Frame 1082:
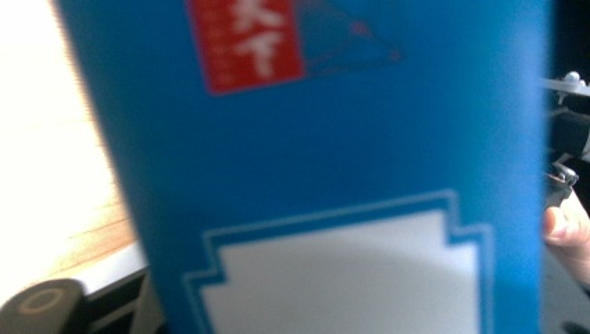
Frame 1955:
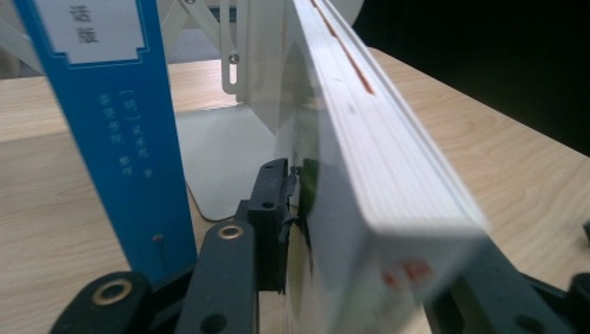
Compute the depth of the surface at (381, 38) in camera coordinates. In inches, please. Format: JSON {"result_in": 54.9}
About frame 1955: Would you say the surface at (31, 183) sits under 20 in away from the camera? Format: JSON {"result": true}
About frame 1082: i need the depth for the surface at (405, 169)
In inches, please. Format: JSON {"result_in": 1.7}
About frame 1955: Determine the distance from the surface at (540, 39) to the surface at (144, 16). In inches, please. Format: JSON {"result_in": 39.2}
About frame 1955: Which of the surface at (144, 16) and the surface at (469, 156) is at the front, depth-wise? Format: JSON {"result": "surface at (144, 16)"}
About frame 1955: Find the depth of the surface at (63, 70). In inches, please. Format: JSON {"result_in": 2.9}
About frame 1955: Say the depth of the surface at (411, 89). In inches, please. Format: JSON {"result_in": 15.5}
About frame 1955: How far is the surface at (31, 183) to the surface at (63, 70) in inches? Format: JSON {"result_in": 6.8}
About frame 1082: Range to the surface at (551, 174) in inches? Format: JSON {"result_in": 7.2}
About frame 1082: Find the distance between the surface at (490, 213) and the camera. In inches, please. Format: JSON {"result_in": 1.8}
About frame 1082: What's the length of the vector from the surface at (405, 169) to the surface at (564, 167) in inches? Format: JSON {"result_in": 8.1}
